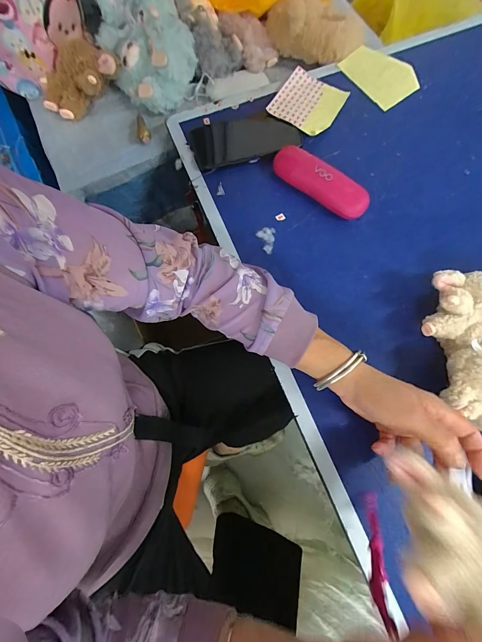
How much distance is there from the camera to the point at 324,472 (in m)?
0.341

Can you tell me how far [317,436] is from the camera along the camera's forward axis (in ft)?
1.154

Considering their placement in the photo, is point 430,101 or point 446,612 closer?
point 446,612

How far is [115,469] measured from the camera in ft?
0.987

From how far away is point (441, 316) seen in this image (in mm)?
344

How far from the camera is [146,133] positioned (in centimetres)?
45.7

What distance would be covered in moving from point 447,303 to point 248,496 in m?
0.759

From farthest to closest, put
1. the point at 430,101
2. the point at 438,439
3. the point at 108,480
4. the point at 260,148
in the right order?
1. the point at 430,101
2. the point at 260,148
3. the point at 108,480
4. the point at 438,439

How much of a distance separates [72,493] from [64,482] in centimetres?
2.0

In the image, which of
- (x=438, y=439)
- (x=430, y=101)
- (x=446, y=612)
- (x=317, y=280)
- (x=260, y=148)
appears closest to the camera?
(x=446, y=612)

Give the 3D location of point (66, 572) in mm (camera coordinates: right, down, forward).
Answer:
(-140, 202, 230)

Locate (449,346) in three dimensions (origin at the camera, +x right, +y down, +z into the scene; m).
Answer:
(0.259, 0.031, 0.356)

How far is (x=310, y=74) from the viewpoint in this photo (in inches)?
18.81

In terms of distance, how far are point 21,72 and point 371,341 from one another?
2.243 ft

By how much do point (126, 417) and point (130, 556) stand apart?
22.0 cm

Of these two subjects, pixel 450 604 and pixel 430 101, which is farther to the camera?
pixel 430 101

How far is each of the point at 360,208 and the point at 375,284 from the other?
0.111m

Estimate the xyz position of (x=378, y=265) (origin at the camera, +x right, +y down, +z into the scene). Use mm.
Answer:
(192, -78, 401)

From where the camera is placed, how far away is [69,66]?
0.465 metres

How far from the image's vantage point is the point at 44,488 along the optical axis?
8.49 inches

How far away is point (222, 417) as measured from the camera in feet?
1.608

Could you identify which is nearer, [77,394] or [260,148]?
[77,394]

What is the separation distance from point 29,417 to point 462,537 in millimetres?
311
